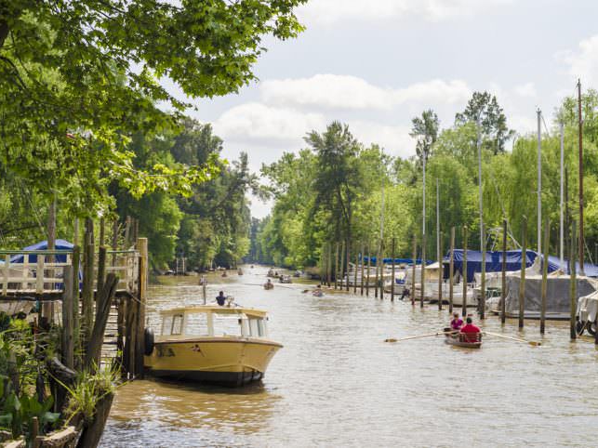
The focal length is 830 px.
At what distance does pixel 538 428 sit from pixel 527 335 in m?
20.3

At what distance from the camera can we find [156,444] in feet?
53.1

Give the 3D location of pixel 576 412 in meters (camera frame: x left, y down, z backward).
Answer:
(-6.79, 4.61, -20.35)

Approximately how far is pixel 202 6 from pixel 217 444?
8460mm

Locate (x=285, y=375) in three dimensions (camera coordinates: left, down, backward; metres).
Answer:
(0.40, 4.70, -25.53)

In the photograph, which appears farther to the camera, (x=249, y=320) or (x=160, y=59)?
(x=249, y=320)

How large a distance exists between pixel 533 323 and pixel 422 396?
2374cm

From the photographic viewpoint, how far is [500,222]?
7029 cm

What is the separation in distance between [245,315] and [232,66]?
1084 cm

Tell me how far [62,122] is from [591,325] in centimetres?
2889

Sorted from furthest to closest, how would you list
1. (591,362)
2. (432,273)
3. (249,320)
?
(432,273) > (591,362) > (249,320)

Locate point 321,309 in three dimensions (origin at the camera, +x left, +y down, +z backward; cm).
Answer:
(-149, 576, -5534)

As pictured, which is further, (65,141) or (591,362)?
(591,362)

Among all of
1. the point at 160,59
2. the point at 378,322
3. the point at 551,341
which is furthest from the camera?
the point at 378,322

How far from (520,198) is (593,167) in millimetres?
5962

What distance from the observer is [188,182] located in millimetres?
16295

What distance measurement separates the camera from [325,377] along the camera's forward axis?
83.4ft

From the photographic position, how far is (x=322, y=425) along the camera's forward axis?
1846cm

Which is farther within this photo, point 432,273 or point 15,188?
point 432,273

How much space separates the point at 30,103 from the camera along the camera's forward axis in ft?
47.7

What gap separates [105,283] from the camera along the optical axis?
48.0ft

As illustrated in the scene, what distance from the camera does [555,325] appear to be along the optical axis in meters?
43.3

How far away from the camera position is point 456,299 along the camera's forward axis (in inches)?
2225
